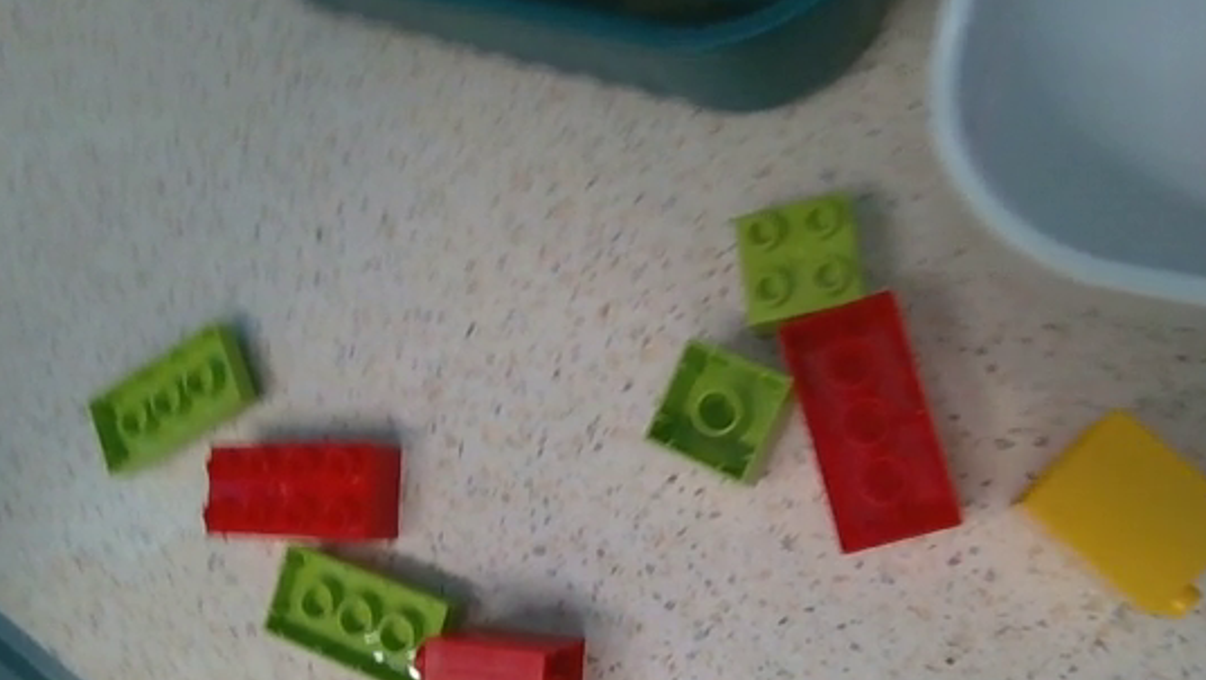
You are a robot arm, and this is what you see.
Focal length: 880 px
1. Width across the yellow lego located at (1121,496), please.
39 mm or so.
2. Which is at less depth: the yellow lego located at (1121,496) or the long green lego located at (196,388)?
Pretty sure it's the yellow lego.
